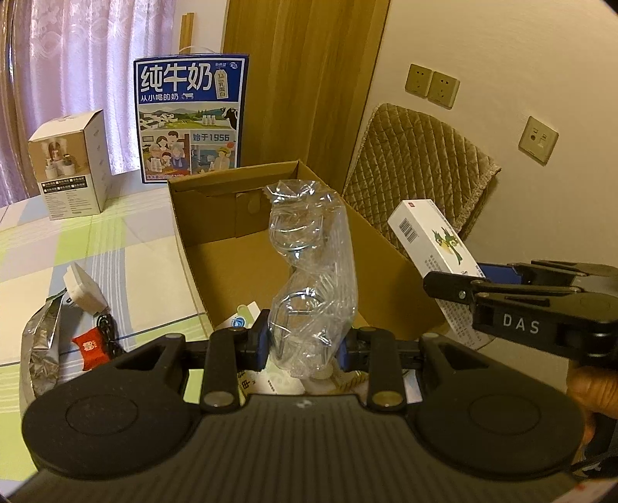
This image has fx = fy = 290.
depth to the surface at (471, 227):
27.3 in
the surface at (262, 84) observed depth:
25.8 in
the surface at (383, 294) observed depth:
14.0 in
camera depth of the surface at (457, 73):
23.1 in
the surface at (383, 294) → the surface at (212, 189) length:
11.1 in
depth to the surface at (172, 357):
3.0 in
the surface at (180, 214) camera range:
15.9 in
